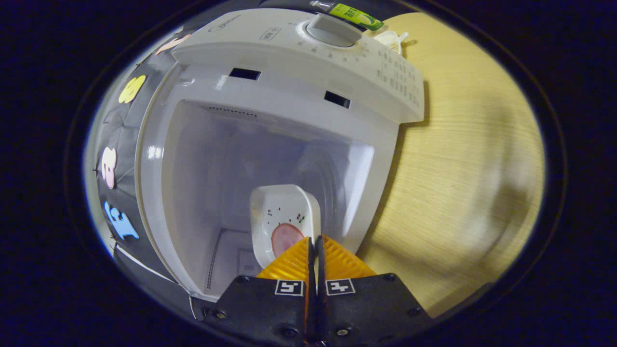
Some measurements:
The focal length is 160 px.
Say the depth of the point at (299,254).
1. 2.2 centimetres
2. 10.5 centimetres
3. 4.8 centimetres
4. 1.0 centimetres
2
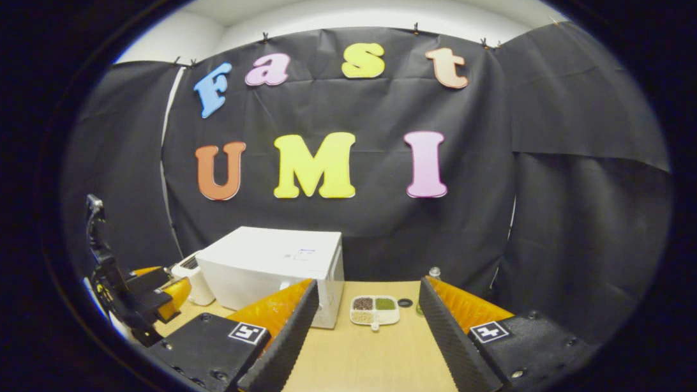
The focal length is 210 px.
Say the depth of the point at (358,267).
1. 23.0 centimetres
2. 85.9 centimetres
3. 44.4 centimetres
2
